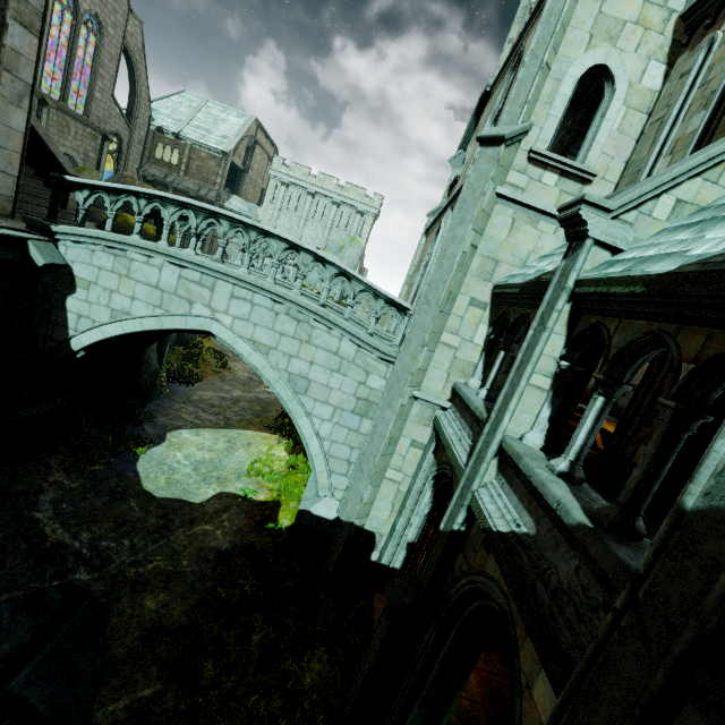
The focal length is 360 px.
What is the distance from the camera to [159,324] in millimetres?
8836

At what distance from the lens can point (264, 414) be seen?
56.9 ft

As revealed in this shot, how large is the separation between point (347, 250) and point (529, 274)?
3935 centimetres

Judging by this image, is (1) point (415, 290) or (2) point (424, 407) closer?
(2) point (424, 407)

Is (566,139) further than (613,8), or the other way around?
(566,139)

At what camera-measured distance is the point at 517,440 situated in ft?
17.0

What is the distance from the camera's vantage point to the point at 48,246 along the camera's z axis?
8203 mm

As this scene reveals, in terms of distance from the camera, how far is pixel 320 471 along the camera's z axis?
30.9 ft

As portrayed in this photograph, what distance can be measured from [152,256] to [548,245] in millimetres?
9057

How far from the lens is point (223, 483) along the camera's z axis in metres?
12.0

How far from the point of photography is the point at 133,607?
7645 millimetres

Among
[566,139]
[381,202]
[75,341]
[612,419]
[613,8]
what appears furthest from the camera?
[381,202]

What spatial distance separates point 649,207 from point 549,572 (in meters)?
4.53

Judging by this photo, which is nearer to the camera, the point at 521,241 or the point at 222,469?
the point at 521,241

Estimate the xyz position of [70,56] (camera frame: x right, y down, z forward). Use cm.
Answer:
(-2049, -2153, 2547)

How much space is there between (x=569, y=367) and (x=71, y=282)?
10.7m

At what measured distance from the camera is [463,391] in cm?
759

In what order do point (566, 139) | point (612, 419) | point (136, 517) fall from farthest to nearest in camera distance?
point (612, 419) > point (566, 139) > point (136, 517)

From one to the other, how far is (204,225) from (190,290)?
1559 millimetres

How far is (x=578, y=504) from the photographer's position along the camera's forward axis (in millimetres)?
3592

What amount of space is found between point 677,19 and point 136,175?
4134 cm

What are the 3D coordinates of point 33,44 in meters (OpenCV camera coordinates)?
(-7.50, -7.25, 8.27)

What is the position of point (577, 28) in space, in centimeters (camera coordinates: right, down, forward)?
(424, -659, 716)
